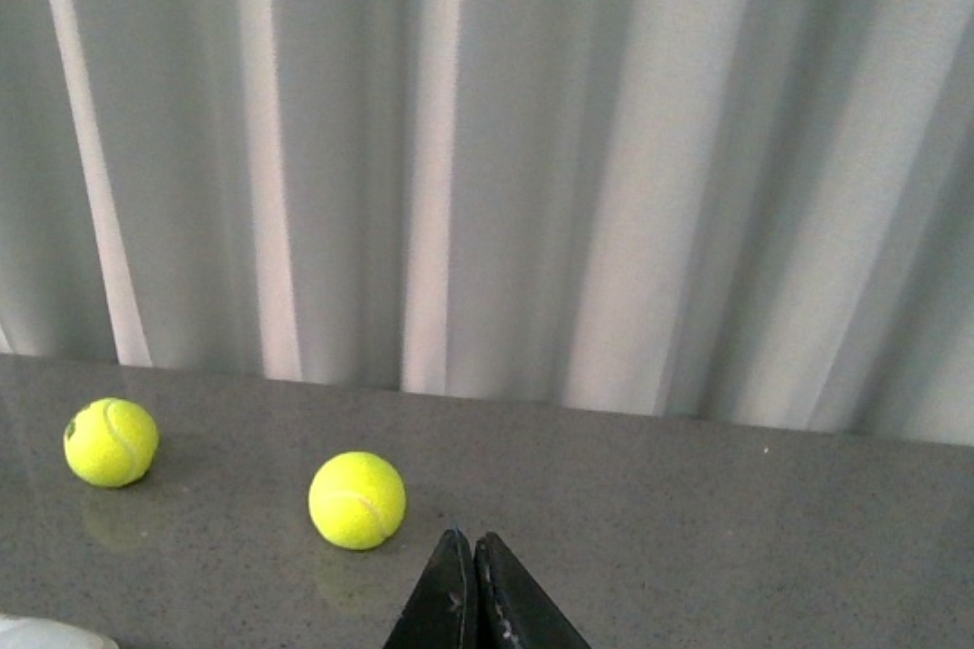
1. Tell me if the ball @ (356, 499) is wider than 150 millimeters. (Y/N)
N.
